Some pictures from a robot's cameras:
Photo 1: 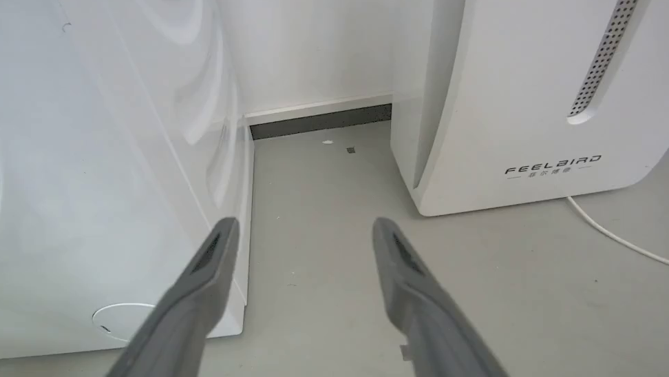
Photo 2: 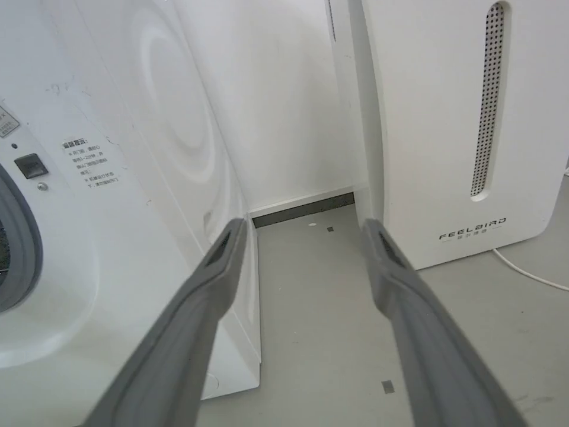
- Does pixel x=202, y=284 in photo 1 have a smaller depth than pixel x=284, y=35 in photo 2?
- Yes
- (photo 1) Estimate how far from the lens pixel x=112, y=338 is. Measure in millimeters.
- ~406 millimeters
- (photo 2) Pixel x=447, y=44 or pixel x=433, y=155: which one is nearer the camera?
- Pixel x=447, y=44
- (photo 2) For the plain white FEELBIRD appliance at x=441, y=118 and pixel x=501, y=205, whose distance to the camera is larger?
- Pixel x=501, y=205
